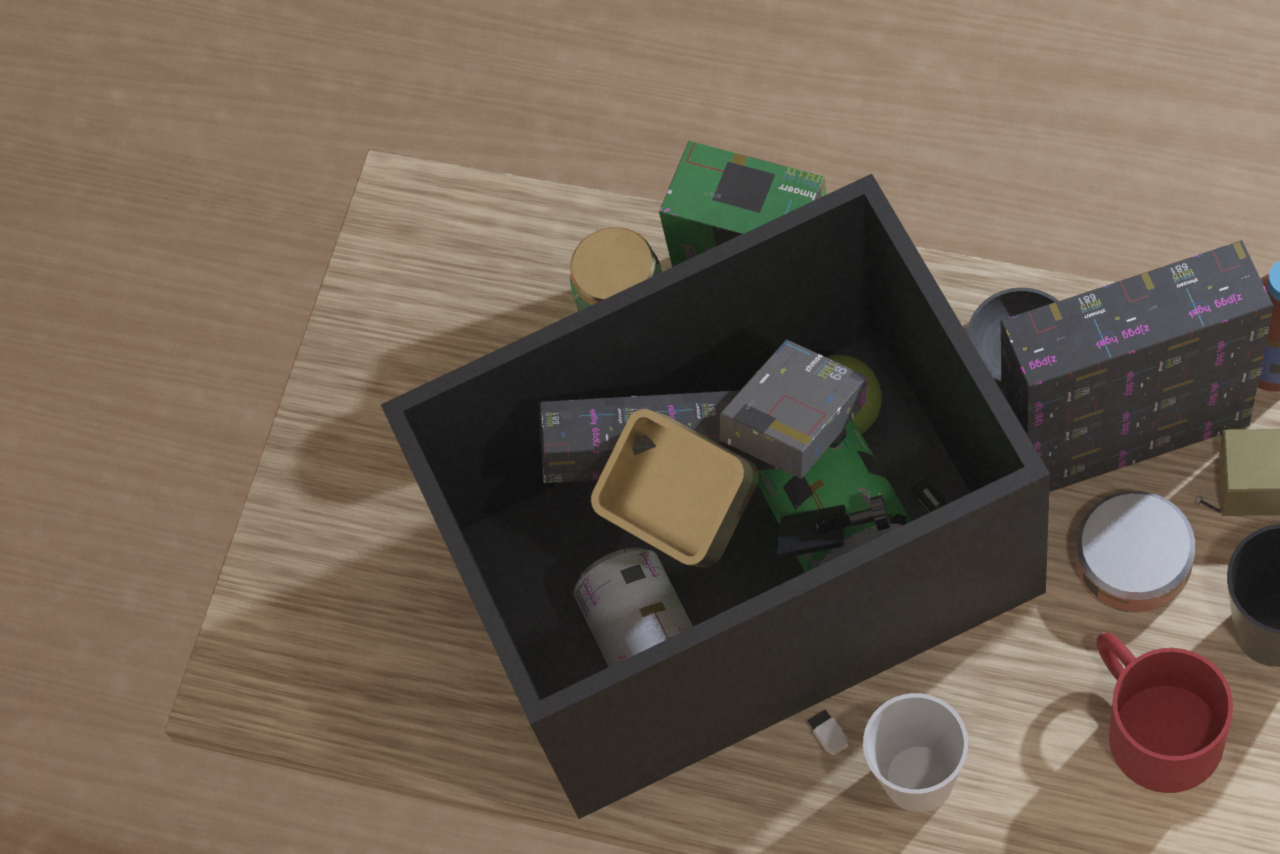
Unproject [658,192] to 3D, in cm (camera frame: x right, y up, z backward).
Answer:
(2.1, 26.1, -298.9)

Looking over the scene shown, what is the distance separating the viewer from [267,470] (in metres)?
2.091

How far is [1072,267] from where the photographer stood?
2.886 metres

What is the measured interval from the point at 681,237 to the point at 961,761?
440mm

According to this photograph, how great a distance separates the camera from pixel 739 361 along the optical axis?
2.011 metres

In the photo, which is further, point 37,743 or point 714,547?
point 37,743

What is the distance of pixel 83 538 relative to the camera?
2.899 meters

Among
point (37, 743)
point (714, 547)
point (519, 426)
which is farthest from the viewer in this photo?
point (37, 743)

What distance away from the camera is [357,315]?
7.016ft

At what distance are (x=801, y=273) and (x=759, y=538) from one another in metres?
0.211

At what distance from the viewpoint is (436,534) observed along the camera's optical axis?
205.1 cm

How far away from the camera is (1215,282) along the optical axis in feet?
6.029

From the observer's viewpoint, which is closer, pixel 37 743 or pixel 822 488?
pixel 822 488

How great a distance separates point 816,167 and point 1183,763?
1.267 meters

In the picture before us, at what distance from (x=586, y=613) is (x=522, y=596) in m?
0.079

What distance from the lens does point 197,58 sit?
10.303 ft

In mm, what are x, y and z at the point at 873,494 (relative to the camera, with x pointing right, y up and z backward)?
(165, -48, -1898)
